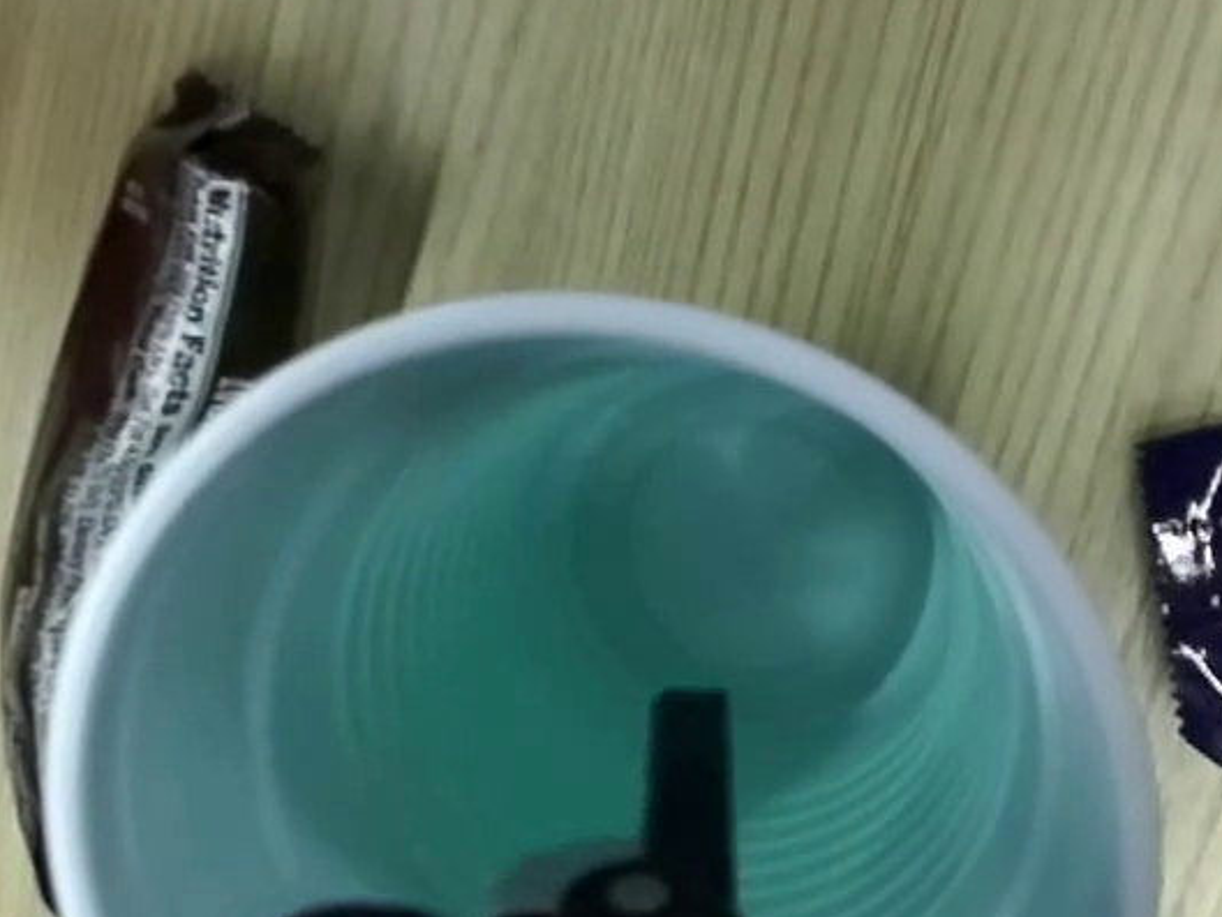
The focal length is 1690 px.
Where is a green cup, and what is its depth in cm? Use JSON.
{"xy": [562, 504], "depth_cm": 23.7}
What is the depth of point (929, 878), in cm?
19.2
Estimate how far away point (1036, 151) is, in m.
0.237
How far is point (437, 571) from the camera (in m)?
0.206
